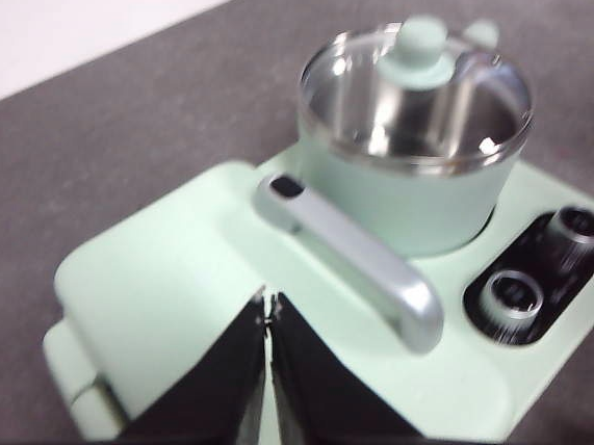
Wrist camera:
Depth-wise, along the approach, the flat green cover at (169, 300) lies in front of the fingers by 143 millimetres.
The steamer at (407, 197) sits 195 millimetres from the gripper's fingertips.
